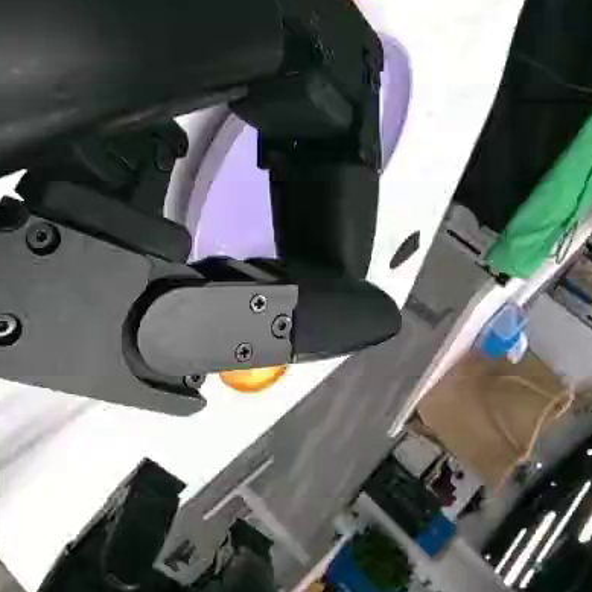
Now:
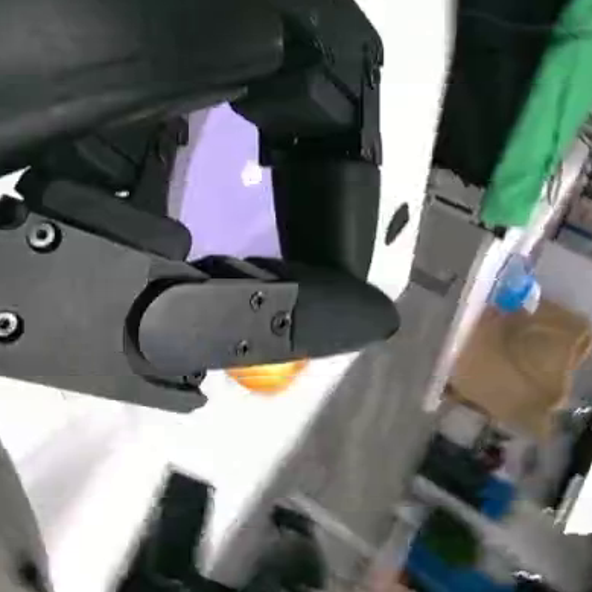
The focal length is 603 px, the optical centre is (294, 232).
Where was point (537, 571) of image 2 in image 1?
out of view
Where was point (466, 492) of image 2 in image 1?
[405, 519]
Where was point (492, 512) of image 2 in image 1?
[426, 543]
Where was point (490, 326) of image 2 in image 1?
[472, 369]
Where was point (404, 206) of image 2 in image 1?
[415, 234]
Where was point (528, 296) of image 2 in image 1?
[515, 346]
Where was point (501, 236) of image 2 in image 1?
[503, 283]
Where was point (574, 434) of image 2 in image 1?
[524, 486]
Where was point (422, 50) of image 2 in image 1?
[473, 89]
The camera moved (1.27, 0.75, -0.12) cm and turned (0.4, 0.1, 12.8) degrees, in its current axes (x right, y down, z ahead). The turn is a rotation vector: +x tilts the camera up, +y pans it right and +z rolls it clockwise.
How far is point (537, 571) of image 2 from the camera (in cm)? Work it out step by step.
Same point in image 1: out of view, so can't triangulate
Estimated depth ~ 451.9 cm
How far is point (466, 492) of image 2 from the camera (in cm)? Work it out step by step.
Same point in image 1: (405, 519)
Lens distortion: small
Without the rotation = (405, 519) rotated by (-0.4, -0.1, -12.8) degrees = (466, 492)
Disparity in x = 466 - 466 = 0 px, too small to triangulate
Estimated depth ~ 495.0 cm
